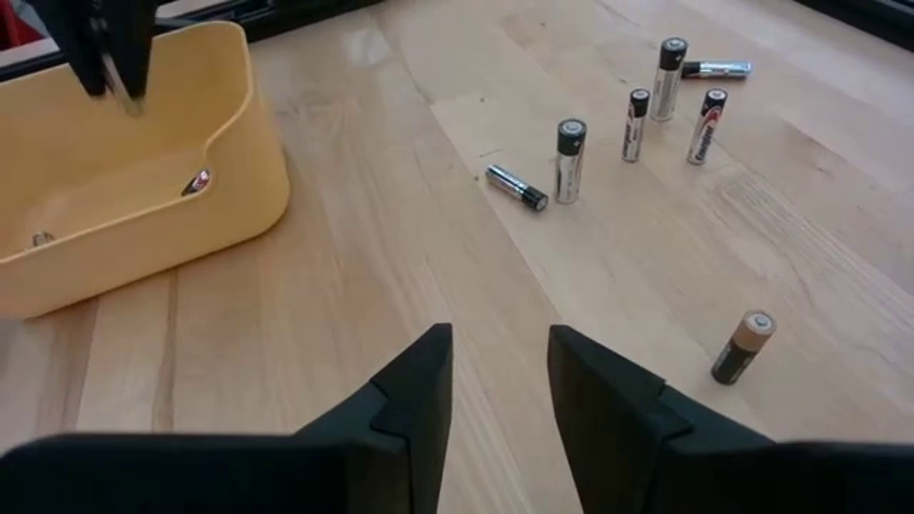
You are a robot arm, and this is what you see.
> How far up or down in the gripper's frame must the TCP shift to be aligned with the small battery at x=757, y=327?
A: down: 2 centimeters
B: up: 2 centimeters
A
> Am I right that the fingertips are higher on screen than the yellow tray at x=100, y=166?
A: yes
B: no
B
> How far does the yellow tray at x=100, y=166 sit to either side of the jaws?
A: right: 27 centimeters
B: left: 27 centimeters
B
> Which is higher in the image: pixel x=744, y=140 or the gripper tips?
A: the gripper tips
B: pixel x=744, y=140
B
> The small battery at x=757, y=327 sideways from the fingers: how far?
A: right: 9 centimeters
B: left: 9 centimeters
A
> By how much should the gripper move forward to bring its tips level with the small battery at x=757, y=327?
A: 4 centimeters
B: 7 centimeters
A
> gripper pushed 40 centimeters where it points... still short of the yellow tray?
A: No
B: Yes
A
